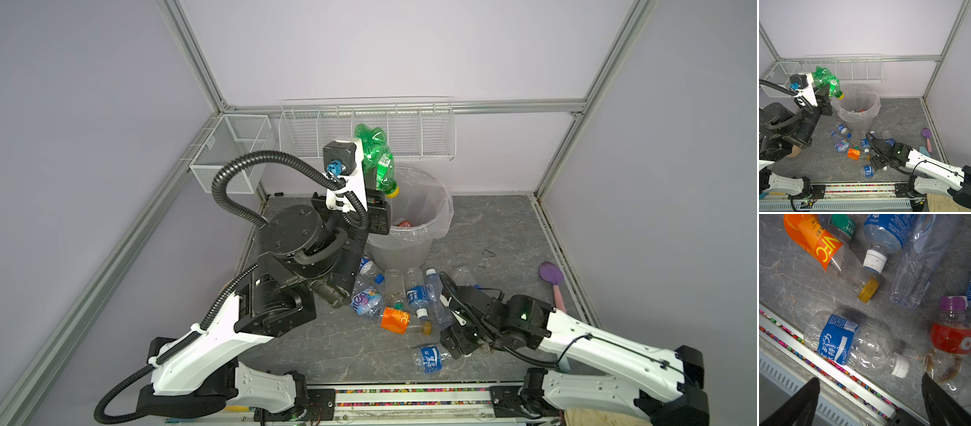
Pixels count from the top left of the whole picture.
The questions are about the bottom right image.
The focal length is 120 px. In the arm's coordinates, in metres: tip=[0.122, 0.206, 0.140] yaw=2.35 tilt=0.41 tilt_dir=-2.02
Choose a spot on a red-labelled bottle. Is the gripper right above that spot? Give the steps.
Red-labelled bottle: at (952, 339)
Going straight down, the gripper lands at: (876, 350)
Offset right in the image ≈ 0.100 m
Offset up in the image ≈ 0.017 m
Image right, in the arm's axes = (cos(yaw), sin(yaw)) = (cos(2.35), sin(2.35)) = (-0.703, 0.711)
Image up, in the arm's axes = (-sin(yaw), cos(yaw)) = (-0.711, -0.703)
Move = offset right · image right + offset up · image up = 0.100 · (-0.703, 0.711) + 0.017 · (-0.711, -0.703) = (-0.082, 0.059) m
Goal = tip + move = (0.122, 0.206) + (-0.082, 0.059) = (0.040, 0.265) m
Length of the move = √((-0.082)² + 0.059²) = 0.101 m
Lined up (within 0.02 m)? 0.101 ≥ 0.02, so no
